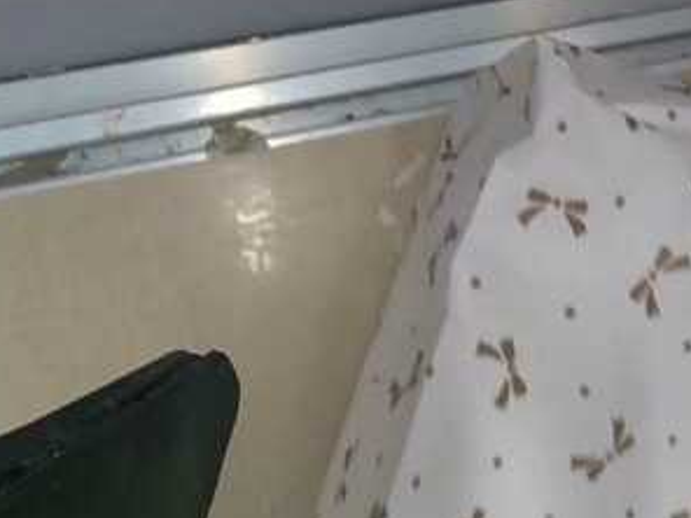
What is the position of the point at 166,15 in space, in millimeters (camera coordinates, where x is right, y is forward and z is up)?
(-54, 330, 77)

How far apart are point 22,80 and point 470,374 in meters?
0.20

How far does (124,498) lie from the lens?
0.12m

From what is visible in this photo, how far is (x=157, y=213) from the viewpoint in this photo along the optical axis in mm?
322

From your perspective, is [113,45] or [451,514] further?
[113,45]

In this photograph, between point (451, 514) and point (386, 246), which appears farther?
point (386, 246)

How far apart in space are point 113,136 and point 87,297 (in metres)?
0.06

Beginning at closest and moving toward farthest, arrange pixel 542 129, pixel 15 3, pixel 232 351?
pixel 542 129 < pixel 15 3 < pixel 232 351

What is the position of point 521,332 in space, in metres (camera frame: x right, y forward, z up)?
(0.043, 0.240, -0.018)

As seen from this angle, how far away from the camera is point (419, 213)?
30.8 centimetres

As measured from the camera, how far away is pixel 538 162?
23.7 centimetres

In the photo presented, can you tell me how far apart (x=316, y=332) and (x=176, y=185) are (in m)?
0.06

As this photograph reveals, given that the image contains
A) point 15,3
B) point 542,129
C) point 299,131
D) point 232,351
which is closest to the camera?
point 542,129

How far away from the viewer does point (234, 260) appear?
323 mm

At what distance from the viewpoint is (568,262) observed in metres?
0.24

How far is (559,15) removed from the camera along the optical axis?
0.36 meters

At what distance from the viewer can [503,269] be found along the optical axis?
0.785ft

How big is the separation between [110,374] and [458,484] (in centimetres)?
12.4

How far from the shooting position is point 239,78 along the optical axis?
352 mm

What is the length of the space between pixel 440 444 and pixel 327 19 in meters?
0.18

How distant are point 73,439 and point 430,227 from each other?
0.18m

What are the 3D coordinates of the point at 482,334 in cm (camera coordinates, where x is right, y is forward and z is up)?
(3.3, 24.0, -1.8)

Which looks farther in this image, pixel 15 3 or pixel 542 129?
pixel 15 3
